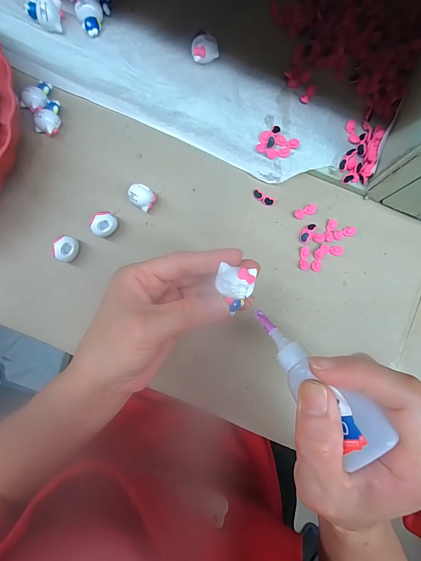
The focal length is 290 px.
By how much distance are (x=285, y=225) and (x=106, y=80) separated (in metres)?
0.236

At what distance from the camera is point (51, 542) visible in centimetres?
17.6

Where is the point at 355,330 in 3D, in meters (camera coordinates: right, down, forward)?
(0.151, 0.052, 0.306)

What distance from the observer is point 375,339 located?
30.5 cm

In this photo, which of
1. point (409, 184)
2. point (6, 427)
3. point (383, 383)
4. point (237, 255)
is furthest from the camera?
point (409, 184)

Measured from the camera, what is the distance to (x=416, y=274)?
31.2cm

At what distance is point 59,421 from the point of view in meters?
0.200

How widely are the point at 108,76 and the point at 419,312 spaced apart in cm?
40.5

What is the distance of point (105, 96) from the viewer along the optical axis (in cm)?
31.0

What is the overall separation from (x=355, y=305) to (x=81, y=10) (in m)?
0.402

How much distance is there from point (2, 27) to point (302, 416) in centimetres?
43.9

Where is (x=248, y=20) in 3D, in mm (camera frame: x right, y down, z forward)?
(39, -270, 304)

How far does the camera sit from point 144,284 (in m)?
0.198

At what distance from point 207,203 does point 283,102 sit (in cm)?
12.9

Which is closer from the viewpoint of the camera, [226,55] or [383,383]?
[383,383]

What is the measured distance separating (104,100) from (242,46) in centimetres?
15.4

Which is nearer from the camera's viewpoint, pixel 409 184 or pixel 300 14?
pixel 409 184

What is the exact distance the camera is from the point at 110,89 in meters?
0.305

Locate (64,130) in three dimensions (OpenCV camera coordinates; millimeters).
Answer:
(-154, -159, 311)

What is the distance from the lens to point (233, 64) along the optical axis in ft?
0.990

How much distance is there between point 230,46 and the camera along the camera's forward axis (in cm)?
30.1

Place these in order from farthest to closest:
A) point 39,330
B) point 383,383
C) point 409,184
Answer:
point 39,330
point 409,184
point 383,383

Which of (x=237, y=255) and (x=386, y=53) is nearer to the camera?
(x=237, y=255)
